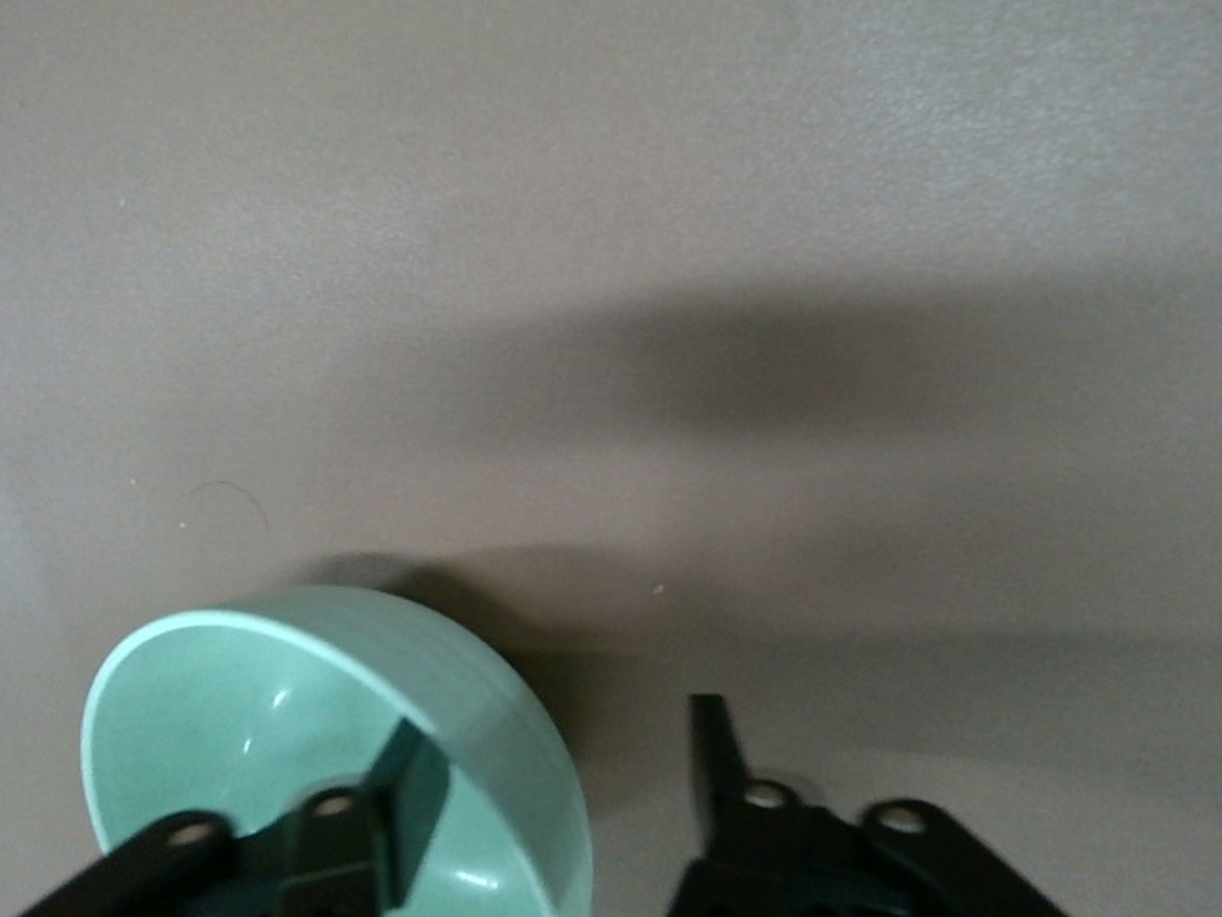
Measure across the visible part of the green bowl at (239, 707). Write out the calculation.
Actual size ≈ 11.6 cm
Edges: (92, 687), (580, 796)
Size in the image = sqrt((580 - 92)^2 + (796 - 687)^2) = 500 px
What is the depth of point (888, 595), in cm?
15.5
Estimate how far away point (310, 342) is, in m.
0.193
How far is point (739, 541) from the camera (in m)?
0.164
